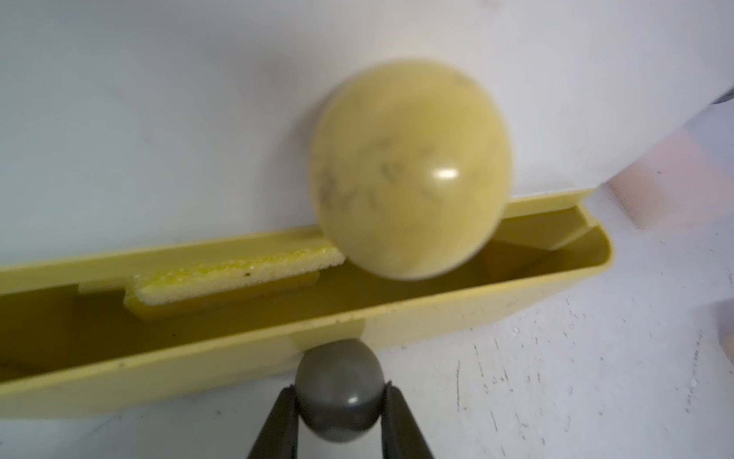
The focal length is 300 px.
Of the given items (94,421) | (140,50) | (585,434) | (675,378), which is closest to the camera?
(140,50)

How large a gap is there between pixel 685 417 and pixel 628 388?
3.0 cm

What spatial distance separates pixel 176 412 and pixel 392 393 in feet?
0.284

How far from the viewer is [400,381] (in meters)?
0.135

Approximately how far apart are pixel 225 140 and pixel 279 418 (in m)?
0.067

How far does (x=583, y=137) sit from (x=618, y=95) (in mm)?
11

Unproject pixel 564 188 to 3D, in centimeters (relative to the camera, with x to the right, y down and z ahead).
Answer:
(5.9, -1.2, 9.7)

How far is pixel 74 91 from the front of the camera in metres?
0.031

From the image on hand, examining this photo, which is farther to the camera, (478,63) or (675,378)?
(675,378)

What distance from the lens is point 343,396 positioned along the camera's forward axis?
82 mm

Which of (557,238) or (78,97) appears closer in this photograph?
(78,97)

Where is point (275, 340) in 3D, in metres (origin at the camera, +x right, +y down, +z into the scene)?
(-0.024, 0.028, 0.077)

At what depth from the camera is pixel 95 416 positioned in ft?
0.328

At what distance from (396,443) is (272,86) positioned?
7.3cm

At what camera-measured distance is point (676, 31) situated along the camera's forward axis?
55 mm

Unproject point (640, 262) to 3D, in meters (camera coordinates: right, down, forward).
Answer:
(0.175, 0.020, 0.210)

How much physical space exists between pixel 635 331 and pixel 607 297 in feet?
0.066

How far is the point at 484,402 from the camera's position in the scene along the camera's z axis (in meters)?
0.140

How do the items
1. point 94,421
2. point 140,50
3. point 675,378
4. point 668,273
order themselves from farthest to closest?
point 668,273, point 675,378, point 94,421, point 140,50

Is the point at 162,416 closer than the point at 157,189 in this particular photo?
No

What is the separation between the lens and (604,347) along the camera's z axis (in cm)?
17.0

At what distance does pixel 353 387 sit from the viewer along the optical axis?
8.4 centimetres

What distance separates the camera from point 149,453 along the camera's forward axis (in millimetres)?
100
